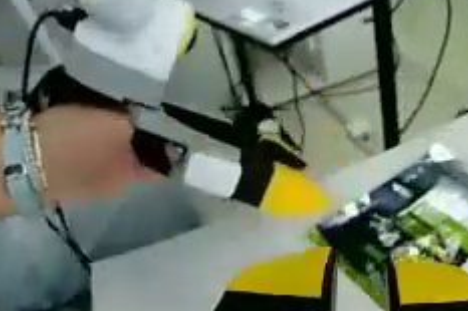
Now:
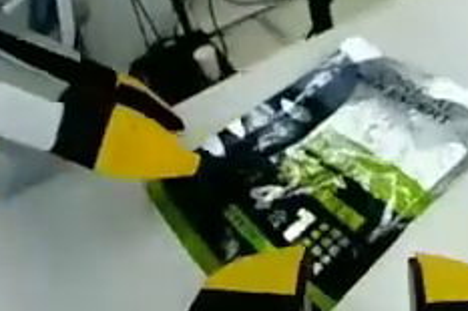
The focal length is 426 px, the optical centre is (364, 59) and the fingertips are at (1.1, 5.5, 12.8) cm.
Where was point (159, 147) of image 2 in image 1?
[305, 194]
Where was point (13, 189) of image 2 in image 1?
[178, 228]
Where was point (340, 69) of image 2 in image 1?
[429, 165]
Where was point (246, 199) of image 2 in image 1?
[375, 242]
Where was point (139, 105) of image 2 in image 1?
[289, 162]
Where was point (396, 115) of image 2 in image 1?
[463, 196]
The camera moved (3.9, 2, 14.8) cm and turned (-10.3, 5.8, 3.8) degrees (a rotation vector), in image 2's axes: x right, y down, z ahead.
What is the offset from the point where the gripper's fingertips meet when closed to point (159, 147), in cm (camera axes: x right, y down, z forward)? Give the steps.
Same point in image 1: (305, 194)
Lens distortion: too large to triangulate
Depth by eye: about 16.9 cm
Right of the camera: about -9.0 cm
Down from the camera: about 3.9 cm
Offset = (right, down, depth) - fingertips = (-9.0, 3.9, 16.9) - (1.1, 5.5, 12.8) = (-10.1, -1.6, 4.1) cm
Between the fingers? no
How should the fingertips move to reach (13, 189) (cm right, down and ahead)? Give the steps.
Same point in image 1: (178, 228)
Lens distortion: too large to triangulate
Depth by eye: about 19.6 cm
Right of the camera: about -22.8 cm
Down from the camera: about 8.5 cm
Offset = (right, down, depth) - fingertips = (-22.8, 8.5, 19.6) - (1.1, 5.5, 12.8) = (-23.9, 3.0, 6.8) cm
Between the fingers? no
